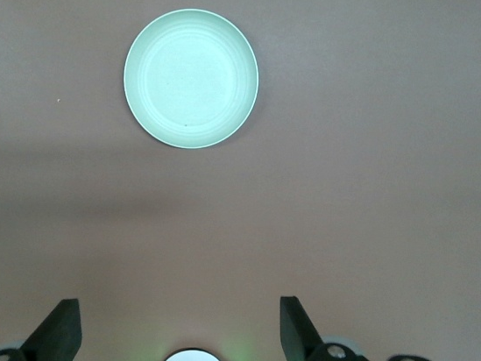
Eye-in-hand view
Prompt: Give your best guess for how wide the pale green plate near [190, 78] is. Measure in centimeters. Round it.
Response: 23 cm

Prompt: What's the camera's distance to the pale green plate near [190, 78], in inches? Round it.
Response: 23 in

